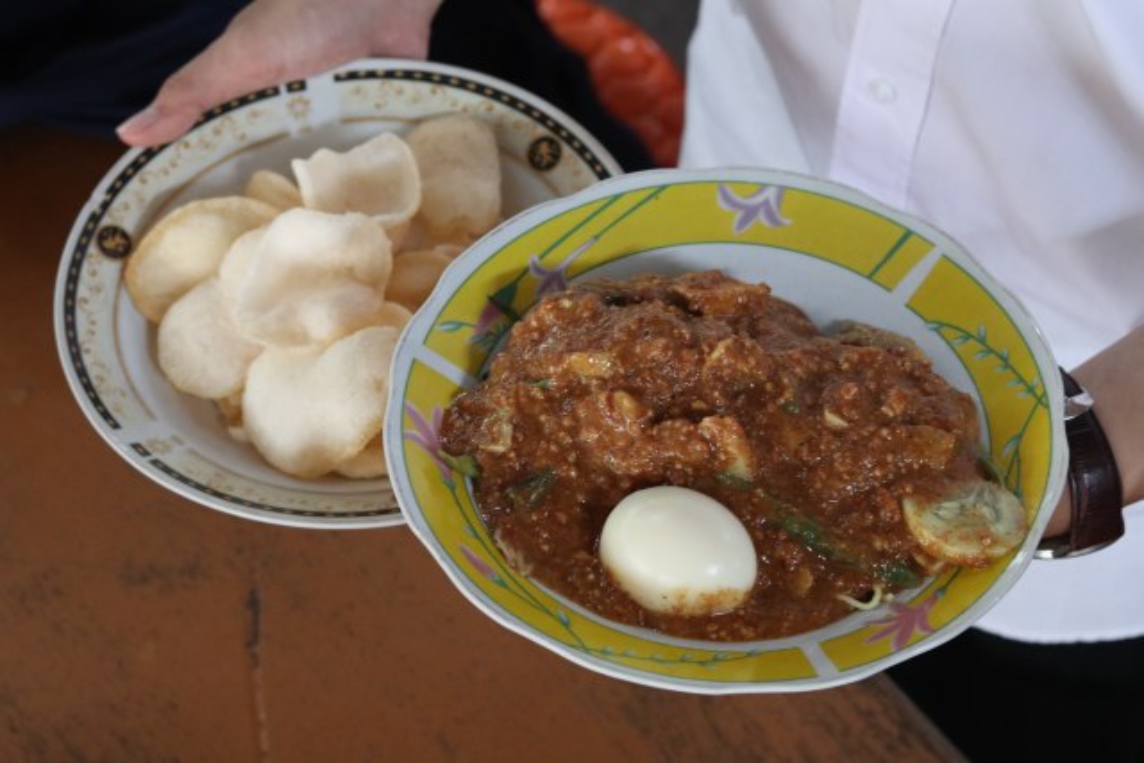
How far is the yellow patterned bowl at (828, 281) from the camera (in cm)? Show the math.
Endpoints: (383, 430), (1064, 430)
Actual size ≈ 25.3 cm
Size in the image = 1064 - 383 = 681 px
Focal length ≈ 1440 px
Distance from the camera = focal length * actual size / size in the image = 1440 * 25.3 / 681 = 53.5 cm
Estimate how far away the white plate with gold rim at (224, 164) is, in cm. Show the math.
Endpoints: (438, 63), (170, 491)
Actual size ≈ 23.5 cm
Size in the image = sqrt((438 - 170)^2 + (491 - 63)^2) = 505 px
Distance from the camera = focal length * actual size / size in the image = 1440 * 23.5 / 505 = 67.0 cm
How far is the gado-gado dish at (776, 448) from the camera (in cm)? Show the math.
Endpoints: (440, 448), (983, 448)
Actual size ≈ 18.9 cm
Size in the image = 983 - 440 = 543 px
Distance from the camera = focal length * actual size / size in the image = 1440 * 18.9 / 543 = 50.1 cm
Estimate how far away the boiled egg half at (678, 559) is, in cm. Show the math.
Endpoints: (598, 551), (755, 551)
Actual size ≈ 5.3 cm
Size in the image = 755 - 598 = 157 px
Distance from the camera = focal length * actual size / size in the image = 1440 * 5.3 / 157 = 48.6 cm
